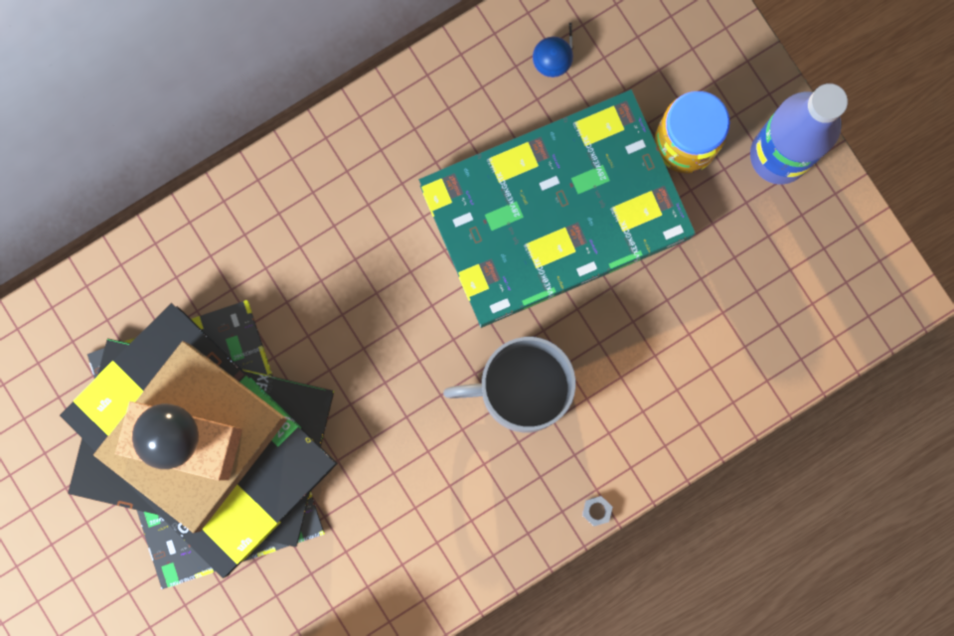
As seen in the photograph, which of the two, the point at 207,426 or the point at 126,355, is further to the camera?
the point at 126,355

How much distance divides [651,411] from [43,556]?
603 mm

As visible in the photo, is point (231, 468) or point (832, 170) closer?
point (231, 468)

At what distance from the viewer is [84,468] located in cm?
158.2

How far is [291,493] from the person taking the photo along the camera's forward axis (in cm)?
154.8

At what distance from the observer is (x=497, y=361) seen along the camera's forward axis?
161.1 cm

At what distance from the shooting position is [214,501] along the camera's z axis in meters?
1.506

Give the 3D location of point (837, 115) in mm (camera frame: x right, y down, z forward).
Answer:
(305, -171, 1403)

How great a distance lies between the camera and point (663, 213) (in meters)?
1.592

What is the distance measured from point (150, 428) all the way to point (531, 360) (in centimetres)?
39.4

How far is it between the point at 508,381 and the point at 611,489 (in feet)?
0.474

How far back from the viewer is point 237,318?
160.9 cm

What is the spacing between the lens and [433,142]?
1636mm

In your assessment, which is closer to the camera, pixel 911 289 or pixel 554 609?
pixel 911 289

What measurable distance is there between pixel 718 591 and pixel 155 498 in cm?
104.4

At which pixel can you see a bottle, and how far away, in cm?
(798, 134), 146.8 cm

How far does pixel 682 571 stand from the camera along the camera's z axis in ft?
7.592

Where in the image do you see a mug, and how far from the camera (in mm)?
(524,385), 1608 mm

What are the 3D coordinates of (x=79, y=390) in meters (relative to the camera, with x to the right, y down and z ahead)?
(-0.387, 0.070, 1.613)
